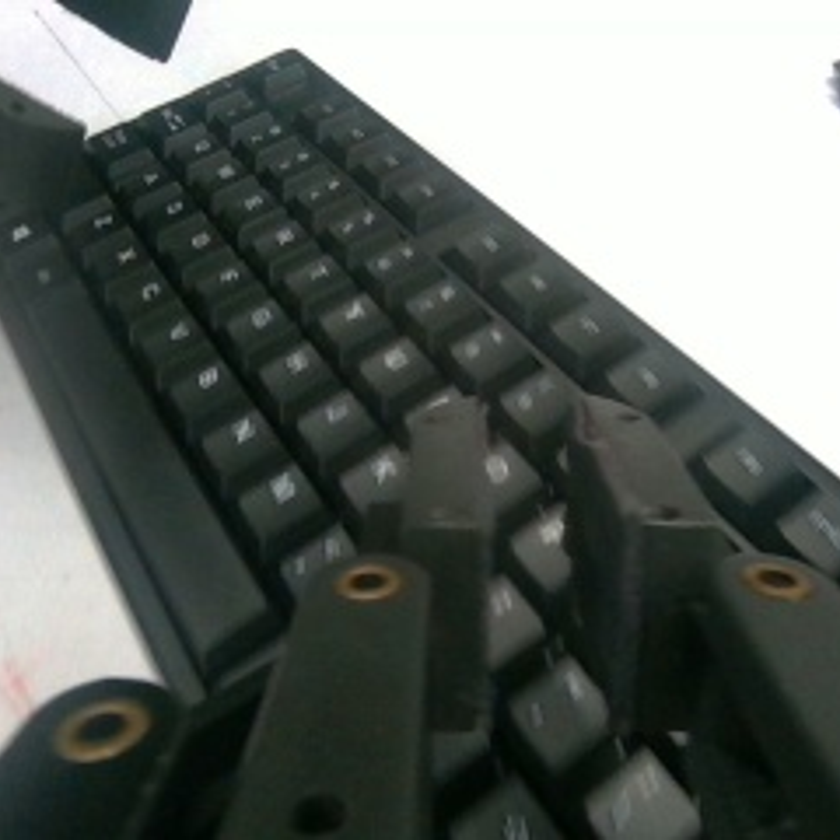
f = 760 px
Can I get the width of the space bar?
Roughly 0.6 inches.
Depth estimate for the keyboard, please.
Roughly 7.6 inches.
